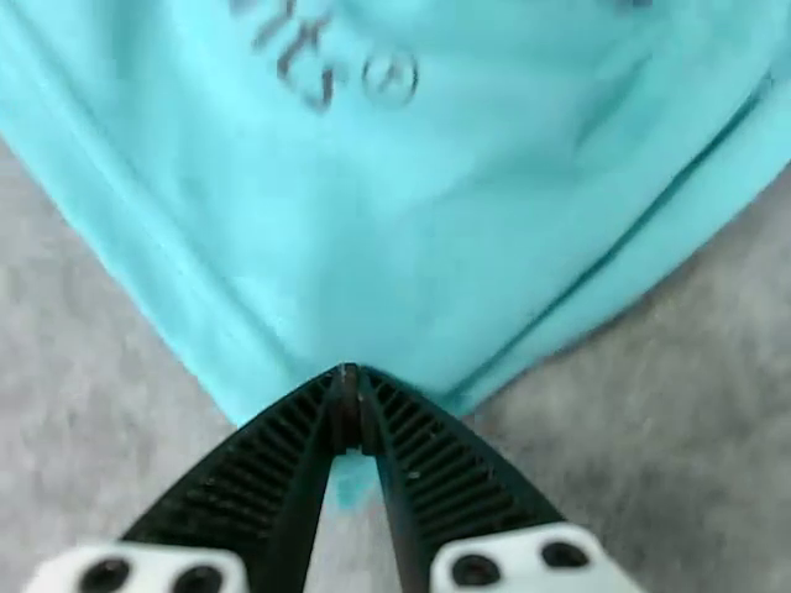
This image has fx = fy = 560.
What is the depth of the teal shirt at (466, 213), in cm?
12.1
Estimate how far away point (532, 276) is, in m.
0.116
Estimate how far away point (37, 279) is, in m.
0.133
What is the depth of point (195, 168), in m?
0.127
